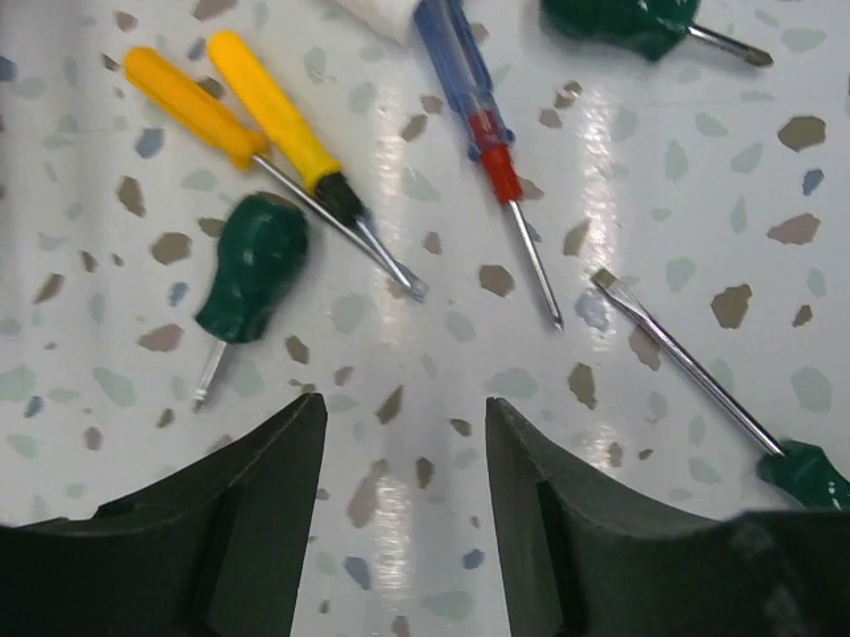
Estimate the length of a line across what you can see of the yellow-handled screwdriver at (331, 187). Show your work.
True size ≈ 13.7 cm
Edges: (217, 35), (412, 295)
Apparent size = √((412 - 217)² + (295 - 35)²) = 325 px
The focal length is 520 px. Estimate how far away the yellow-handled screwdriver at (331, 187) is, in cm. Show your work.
Distance = focal length × true size / apparent size = 520 × 13.7 / 325 = 21.9 cm
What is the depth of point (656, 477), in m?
0.212
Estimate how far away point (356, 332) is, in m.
0.223
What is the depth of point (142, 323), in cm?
23.0
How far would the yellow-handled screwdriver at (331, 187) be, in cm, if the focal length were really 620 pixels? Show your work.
Distance = focal length × true size / apparent size = 620 × 13.7 / 325 = 26.1 cm
